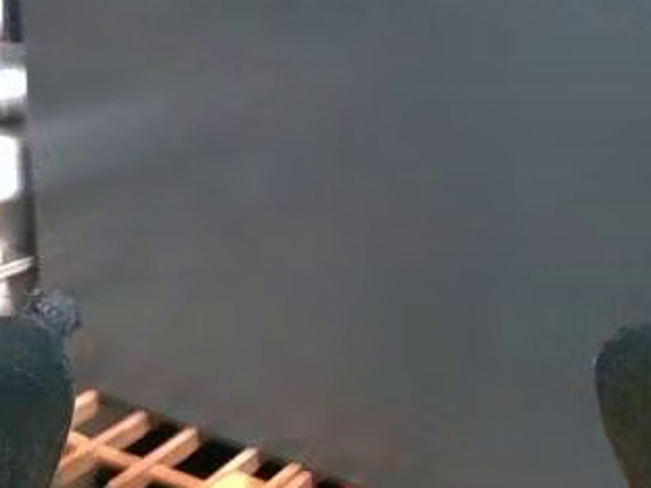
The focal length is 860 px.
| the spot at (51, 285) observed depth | 0.481 m |
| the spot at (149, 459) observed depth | 0.460 m |
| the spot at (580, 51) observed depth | 0.335 m |
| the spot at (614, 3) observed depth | 0.327 m |
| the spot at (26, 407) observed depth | 0.082 m |
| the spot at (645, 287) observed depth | 0.347 m |
